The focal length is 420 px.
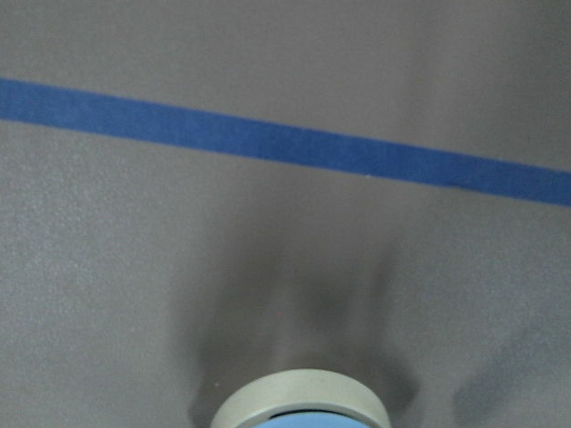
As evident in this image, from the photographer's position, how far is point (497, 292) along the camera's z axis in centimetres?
14.3

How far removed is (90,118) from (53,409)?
0.358 feet

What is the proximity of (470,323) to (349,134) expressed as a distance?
3.23 inches

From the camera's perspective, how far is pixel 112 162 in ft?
0.39

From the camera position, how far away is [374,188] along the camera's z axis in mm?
127

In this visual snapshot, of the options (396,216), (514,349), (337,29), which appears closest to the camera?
(337,29)

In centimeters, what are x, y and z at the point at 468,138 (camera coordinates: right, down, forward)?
(5.3, -2.2, 12.2)

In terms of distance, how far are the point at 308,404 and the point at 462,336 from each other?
0.06m

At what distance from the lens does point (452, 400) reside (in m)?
0.16

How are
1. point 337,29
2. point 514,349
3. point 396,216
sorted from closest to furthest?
point 337,29 < point 396,216 < point 514,349

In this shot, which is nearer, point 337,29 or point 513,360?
point 337,29

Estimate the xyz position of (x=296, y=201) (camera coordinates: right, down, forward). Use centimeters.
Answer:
(0.3, -0.4, 12.7)

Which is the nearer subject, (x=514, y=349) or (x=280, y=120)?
(x=280, y=120)

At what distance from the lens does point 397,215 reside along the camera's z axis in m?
0.13

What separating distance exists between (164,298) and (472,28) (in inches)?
4.73

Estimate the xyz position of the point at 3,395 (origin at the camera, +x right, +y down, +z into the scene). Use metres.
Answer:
(-0.101, 0.065, 0.148)

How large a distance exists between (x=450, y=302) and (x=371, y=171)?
5.7cm

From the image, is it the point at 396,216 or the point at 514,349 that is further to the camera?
the point at 514,349

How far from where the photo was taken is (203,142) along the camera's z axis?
0.12 meters

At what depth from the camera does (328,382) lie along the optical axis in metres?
0.15

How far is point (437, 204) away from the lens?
0.13 metres

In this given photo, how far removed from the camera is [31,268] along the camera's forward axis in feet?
0.43
